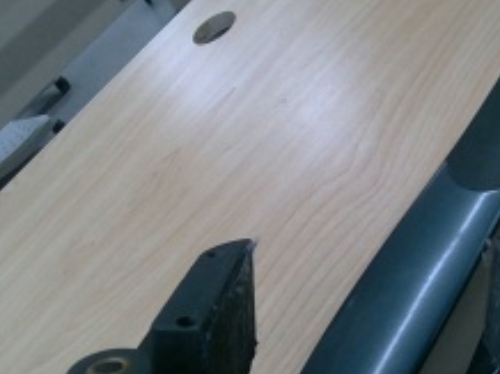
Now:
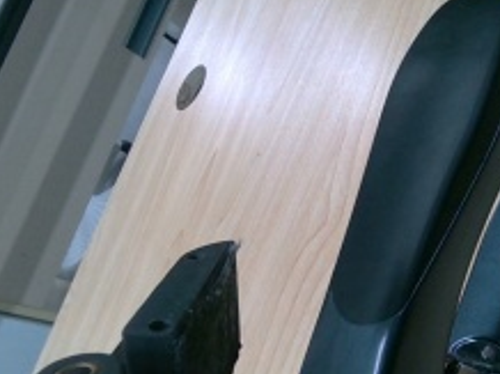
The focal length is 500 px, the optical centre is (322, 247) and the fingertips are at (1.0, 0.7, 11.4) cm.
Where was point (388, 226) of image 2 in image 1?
out of view
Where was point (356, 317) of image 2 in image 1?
[472, 185]
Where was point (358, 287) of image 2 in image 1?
[476, 163]
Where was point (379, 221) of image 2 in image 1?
out of view
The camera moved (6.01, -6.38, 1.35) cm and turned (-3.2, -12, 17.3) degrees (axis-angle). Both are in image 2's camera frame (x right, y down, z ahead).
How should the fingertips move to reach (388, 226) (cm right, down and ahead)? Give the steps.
Same point in image 1: out of view, so can't triangulate
Depth by eye: about 12.7 cm
Right of the camera = (x - centre x) * depth / focal length = (388 - 322) * 12.7 / 500 = 1.7 cm
Down from the camera = (y - centre y) * depth / focal length = (226 - 247) * 12.7 / 500 = -0.5 cm
From the fingertips = (right, down, depth) - fingertips = (1.7, -0.5, 12.7) - (1.0, 0.7, 11.4) = (0.7, -1.2, 1.3) cm
If I closed now, would that point be between the fingertips? no
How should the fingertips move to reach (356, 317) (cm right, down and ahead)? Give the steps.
Same point in image 1: (472, 185)
Lens distortion: small
With the camera's turn undone = (472, 185) rotated by (3.2, 12, -17.3) degrees = (563, 87)
Disparity in y = 87 - 317 = -230 px
Pixels from centre = 87 - 247 = -160 px
Depth = (focal length * move down - pixels from centre * move ahead) / disparity = (500 * (-6.38) - (-160) * 1.35) / (-230) = (-3190 - (-216)) / (-230) = -2974 / (-230) = 12.9 cm
Right of the camera = (x - centre x) * depth / focal length = (356 - 322) * 12.9 / 500 = 0.9 cm
Down from the camera = (y - centre y) * depth / focal length = (317 - 247) * 12.9 / 500 = 1.8 cm
From the fingertips = (right, down, depth) - fingertips = (0.9, 1.8, 12.9) - (1.0, 0.7, 11.4) = (-0.1, 1.1, 1.5) cm
If I closed now, would that point be between the fingertips? maybe
